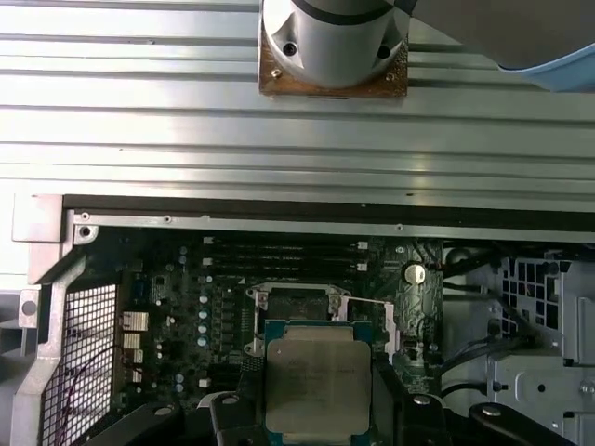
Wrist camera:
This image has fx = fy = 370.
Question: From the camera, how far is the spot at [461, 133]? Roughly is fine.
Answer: 397 millimetres

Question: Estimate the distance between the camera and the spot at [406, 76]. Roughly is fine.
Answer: 391 millimetres

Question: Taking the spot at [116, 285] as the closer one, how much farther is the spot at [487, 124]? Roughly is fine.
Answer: 70 millimetres

